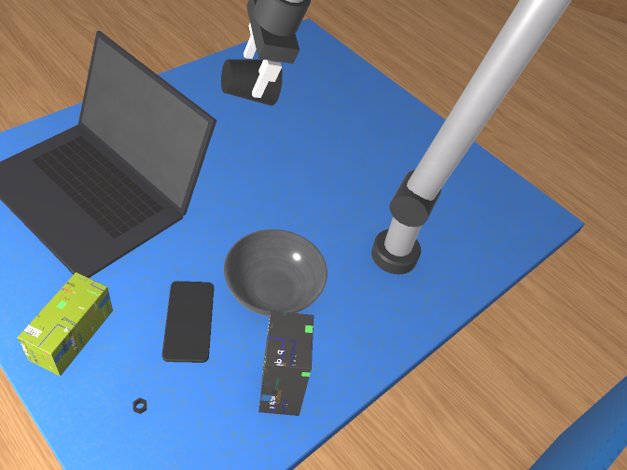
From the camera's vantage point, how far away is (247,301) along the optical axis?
1057mm

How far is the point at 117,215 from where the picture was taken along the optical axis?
1142 millimetres

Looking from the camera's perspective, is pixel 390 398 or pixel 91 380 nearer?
pixel 91 380

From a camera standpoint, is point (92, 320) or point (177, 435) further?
point (92, 320)

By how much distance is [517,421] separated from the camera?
1702 mm

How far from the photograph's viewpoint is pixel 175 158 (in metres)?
1.14

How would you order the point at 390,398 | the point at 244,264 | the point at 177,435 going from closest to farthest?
the point at 177,435
the point at 244,264
the point at 390,398

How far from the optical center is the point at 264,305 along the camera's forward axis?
1067mm

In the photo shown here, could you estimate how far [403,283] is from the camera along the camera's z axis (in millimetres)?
1141

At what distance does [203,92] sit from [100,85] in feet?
0.88

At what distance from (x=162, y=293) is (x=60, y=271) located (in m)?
0.18

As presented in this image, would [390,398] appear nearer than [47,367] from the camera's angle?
No

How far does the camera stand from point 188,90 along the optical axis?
1415 mm

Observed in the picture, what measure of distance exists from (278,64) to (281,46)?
35mm

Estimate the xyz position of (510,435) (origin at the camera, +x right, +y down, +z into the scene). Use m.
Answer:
(0.533, 0.543, 1.672)

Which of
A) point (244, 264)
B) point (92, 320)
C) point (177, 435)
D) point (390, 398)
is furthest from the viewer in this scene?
point (390, 398)

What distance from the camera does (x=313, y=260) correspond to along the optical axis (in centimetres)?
110.1

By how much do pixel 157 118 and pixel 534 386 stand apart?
51.02 inches

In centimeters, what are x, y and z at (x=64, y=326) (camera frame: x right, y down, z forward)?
(-37.2, 13.7, 92.0)

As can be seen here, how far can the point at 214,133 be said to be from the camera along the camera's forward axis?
1.33 meters

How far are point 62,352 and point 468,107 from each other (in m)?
0.69

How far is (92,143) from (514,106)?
1922 millimetres

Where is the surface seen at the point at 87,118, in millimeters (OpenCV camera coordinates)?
(-464, -238, 1262)
